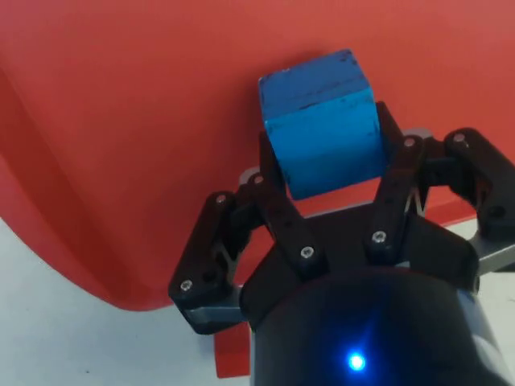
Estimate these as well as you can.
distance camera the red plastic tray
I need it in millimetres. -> Looks like 289 millimetres.
